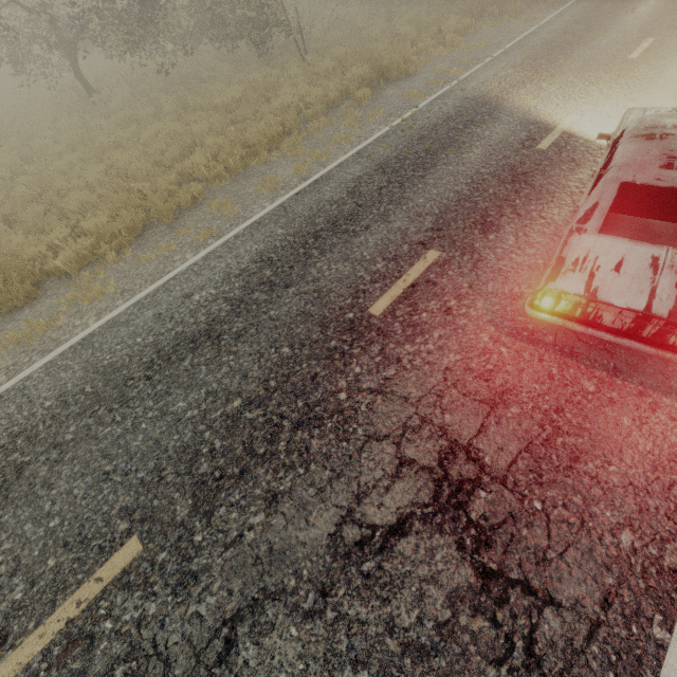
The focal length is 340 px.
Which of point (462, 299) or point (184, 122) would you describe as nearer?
point (462, 299)

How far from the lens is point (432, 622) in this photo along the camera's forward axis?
8.38 ft

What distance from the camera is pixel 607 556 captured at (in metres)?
2.65

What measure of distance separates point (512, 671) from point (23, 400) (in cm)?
619

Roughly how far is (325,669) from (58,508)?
3.09 metres

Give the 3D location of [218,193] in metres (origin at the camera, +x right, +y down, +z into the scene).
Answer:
(-2.84, -3.44, 8.01)

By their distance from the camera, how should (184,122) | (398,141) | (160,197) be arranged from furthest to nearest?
(184,122)
(398,141)
(160,197)

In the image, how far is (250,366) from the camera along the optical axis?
4285 millimetres

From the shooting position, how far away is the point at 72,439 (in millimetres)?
4070

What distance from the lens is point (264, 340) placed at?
4.52 m

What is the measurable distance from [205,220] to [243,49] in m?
14.4

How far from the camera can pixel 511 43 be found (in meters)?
10.7

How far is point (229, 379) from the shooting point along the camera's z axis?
4.21 metres

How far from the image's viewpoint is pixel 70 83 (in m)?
16.9

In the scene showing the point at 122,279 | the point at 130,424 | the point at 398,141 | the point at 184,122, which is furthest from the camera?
the point at 184,122

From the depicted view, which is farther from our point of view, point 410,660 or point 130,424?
point 130,424

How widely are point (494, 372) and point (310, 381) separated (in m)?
2.06

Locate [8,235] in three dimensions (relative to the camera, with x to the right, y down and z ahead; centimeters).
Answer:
(-757, -237, 778)

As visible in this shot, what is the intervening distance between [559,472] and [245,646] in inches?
117

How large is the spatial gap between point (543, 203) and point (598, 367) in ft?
9.96

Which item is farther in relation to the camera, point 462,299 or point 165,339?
point 165,339

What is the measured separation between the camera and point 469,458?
3213 millimetres

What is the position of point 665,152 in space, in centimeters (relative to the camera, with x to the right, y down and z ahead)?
(316, -179, 327)
